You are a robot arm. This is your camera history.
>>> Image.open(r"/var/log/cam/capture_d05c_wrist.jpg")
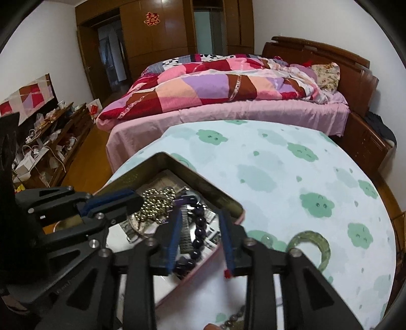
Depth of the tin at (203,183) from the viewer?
18.9 cm
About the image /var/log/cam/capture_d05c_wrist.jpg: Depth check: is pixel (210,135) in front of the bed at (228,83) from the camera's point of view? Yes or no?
yes
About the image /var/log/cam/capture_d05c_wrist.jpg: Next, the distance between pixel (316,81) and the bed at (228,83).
101.7 cm
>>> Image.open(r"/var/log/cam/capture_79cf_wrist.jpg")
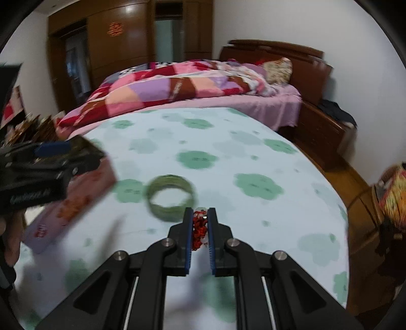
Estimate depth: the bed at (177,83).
85.8 cm
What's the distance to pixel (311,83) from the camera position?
101.1 cm
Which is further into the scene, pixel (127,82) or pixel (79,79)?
pixel (79,79)
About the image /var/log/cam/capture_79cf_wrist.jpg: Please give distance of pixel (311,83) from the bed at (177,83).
126.6 cm
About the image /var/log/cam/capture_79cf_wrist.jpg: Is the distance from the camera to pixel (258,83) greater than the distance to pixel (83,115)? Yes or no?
yes
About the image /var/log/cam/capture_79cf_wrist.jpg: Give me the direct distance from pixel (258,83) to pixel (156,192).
122.6 cm
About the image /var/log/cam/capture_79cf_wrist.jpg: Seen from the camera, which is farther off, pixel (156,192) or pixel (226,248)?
pixel (156,192)
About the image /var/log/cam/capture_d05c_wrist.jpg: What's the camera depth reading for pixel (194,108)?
74.7 cm
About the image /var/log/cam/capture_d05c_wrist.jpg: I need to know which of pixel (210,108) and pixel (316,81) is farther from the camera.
pixel (316,81)
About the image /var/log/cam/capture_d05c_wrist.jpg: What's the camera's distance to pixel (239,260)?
6.6 cm
